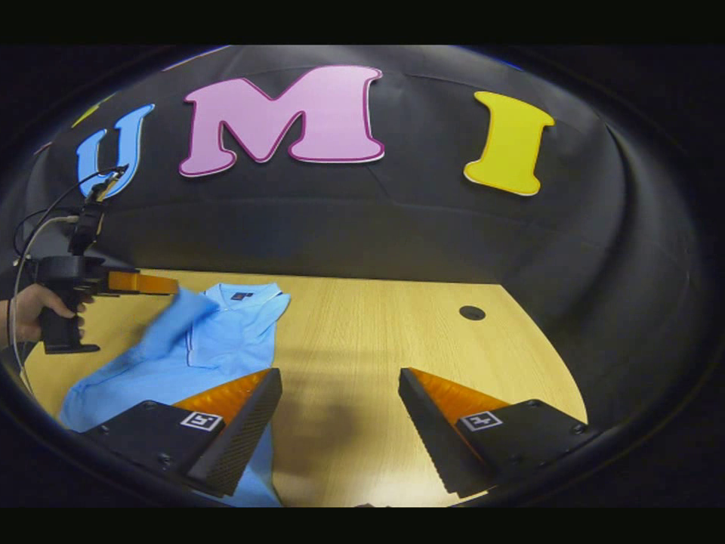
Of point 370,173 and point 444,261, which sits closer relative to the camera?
point 370,173

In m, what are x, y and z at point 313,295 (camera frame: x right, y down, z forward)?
(-0.107, 0.056, 0.490)

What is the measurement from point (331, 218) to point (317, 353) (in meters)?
0.293

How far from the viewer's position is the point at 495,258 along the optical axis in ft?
1.645

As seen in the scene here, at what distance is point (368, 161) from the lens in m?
0.358

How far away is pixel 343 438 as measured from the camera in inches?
7.43

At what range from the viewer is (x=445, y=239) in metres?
0.477

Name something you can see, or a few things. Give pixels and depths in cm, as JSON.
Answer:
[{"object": "worktop", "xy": [384, 340], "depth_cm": 36.3}]

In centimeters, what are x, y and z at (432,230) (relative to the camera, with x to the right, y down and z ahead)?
(14.9, -10.2, 46.3)

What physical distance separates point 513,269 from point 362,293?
1.394ft

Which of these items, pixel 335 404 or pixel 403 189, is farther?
pixel 403 189

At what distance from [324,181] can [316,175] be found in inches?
0.82

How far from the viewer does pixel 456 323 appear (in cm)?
40.9

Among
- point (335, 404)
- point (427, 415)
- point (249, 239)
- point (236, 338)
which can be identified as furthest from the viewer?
point (249, 239)

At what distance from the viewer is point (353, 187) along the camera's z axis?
40.1cm

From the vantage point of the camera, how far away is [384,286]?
0.540 metres

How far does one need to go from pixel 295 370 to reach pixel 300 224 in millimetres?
327

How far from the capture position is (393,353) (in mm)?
334
